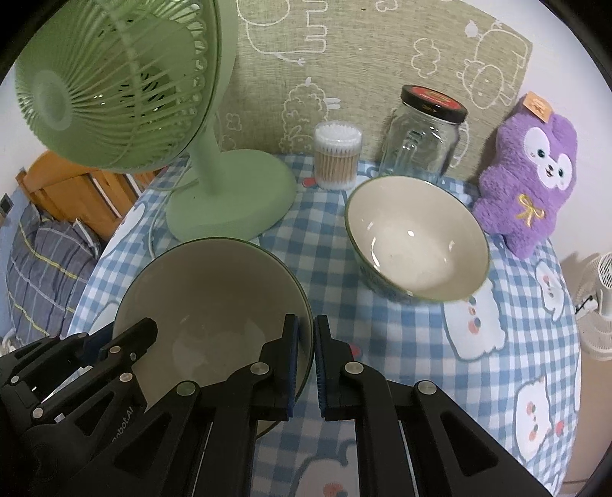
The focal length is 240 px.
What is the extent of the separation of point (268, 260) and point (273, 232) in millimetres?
116

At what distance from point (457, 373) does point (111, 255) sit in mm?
421

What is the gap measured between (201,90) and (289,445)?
24.3 cm

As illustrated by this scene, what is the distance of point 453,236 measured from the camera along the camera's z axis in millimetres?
187

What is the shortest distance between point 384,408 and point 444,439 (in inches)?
0.85

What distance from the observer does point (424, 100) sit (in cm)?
15.6

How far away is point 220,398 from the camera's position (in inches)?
2.39

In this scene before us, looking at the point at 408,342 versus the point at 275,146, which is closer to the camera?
the point at 408,342

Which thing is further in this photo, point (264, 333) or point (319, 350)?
point (264, 333)

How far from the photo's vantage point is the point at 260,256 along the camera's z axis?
0.463 feet

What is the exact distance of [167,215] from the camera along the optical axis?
0.262 m

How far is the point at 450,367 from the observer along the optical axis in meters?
0.168

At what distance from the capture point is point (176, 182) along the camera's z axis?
0.310 m

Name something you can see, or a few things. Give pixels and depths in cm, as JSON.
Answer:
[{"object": "fan", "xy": [230, 202], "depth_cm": 25.1}, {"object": "checked cloth", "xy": [497, 306], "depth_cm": 19.3}]

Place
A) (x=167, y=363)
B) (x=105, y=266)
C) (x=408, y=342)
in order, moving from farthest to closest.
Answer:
(x=105, y=266)
(x=408, y=342)
(x=167, y=363)

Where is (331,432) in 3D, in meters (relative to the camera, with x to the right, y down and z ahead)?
(0.021, 0.131, 0.148)

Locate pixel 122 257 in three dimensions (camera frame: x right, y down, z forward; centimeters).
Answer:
(-23.4, -0.7, 23.7)

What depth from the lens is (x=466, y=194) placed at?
0.284 metres
